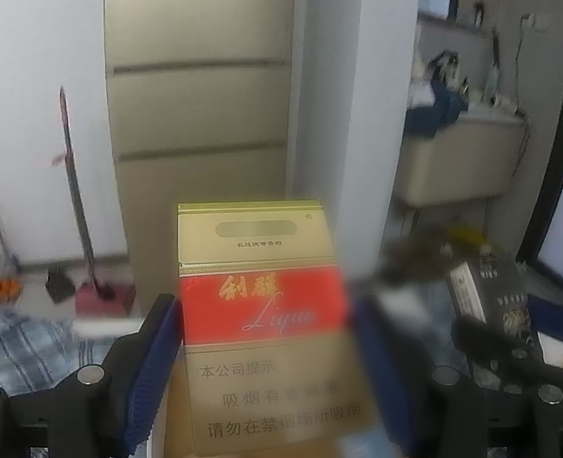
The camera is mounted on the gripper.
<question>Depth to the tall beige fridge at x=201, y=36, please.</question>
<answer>0.885 m</answer>
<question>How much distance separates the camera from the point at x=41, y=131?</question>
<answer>1.271 m</answer>
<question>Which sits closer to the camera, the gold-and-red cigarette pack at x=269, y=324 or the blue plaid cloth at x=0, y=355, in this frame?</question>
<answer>the gold-and-red cigarette pack</answer>
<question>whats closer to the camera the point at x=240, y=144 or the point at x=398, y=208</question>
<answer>the point at x=240, y=144</answer>
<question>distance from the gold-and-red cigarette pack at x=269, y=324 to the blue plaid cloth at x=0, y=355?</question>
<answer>0.379 m</answer>
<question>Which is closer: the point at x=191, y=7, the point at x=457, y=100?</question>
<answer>the point at x=191, y=7</answer>
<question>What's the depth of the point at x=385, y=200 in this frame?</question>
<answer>1.483 m</answer>
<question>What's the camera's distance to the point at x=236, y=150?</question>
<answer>1.085 m</answer>
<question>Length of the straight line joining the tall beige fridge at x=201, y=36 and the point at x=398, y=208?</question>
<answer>1.502 m</answer>
